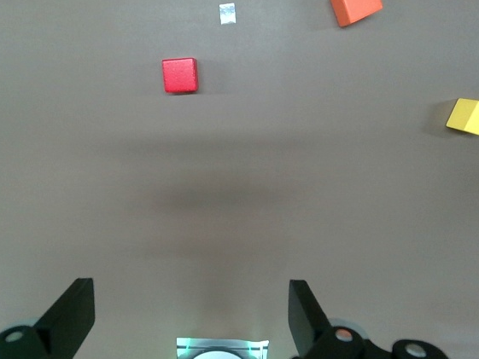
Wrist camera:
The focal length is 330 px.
**Question:** After mirroring the image left-to-right, would the yellow cube located at x=468, y=113 sit to the left or right of the red block located at x=179, y=71?
**Answer:** left

**Question:** Starting at the yellow cube located at x=468, y=113 and applying the offset to the red block located at x=179, y=71 twice, on which side of the red block located at x=179, y=71 do you land, right or left?
**Answer:** left

